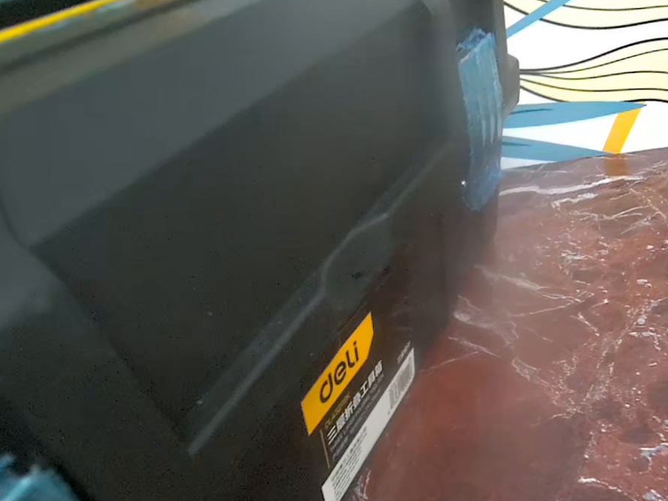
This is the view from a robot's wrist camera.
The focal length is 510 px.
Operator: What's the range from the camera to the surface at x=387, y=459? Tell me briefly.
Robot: Seen from the camera, the surface at x=387, y=459 lies at a depth of 23.9 cm.
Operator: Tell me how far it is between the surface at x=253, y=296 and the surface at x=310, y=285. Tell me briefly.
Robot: The Euclidean distance from the surface at x=253, y=296 to the surface at x=310, y=285 measures 2.4 cm.
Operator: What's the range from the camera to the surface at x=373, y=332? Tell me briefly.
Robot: The depth of the surface at x=373, y=332 is 21.1 cm.
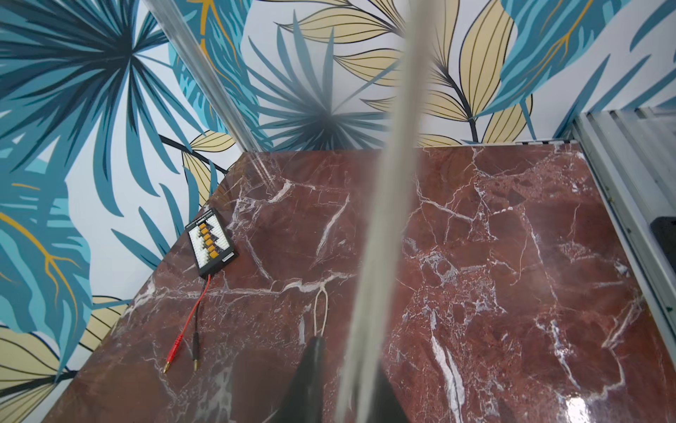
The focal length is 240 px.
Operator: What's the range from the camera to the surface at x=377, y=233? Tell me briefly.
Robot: Seen from the camera, the surface at x=377, y=233 lies at a depth of 38.6 cm.
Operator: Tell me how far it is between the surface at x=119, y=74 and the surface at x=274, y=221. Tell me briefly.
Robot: The Euclidean distance from the surface at x=119, y=74 to the surface at x=274, y=221 measures 36.8 cm.
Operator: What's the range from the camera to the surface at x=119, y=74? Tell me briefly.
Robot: The depth of the surface at x=119, y=74 is 42.4 cm.
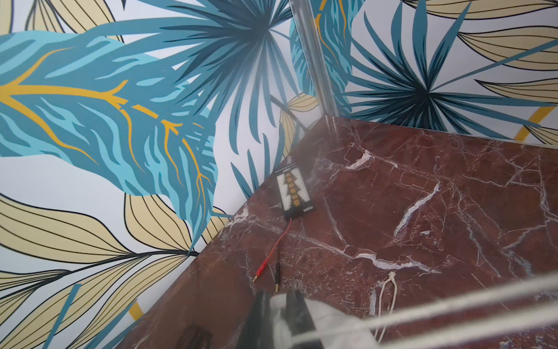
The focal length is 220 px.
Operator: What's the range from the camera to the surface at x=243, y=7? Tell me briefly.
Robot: Seen from the camera, the surface at x=243, y=7 lies at a depth of 46.9 cm.
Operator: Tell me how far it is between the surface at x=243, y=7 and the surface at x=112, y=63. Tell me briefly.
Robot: The Euclidean distance from the surface at x=243, y=7 to the surface at x=112, y=63 measures 28.0 cm.
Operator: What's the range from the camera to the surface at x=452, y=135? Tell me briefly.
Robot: The depth of the surface at x=452, y=135 is 46.5 cm.
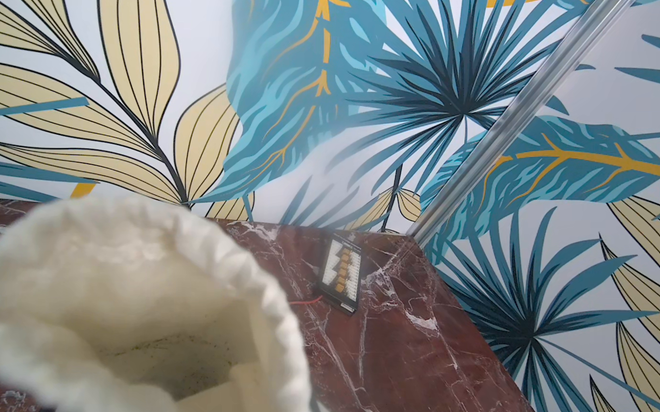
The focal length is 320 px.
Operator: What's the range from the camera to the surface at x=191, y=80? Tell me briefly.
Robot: Seen from the camera, the surface at x=191, y=80 lies at a depth of 37.2 cm.
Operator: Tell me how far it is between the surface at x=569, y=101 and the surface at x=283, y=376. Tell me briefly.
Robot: The Euclidean distance from the surface at x=569, y=101 to the surface at x=283, y=376 measures 71.7 cm.
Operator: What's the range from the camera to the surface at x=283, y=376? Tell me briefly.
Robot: The depth of the surface at x=283, y=376 is 7.4 cm.
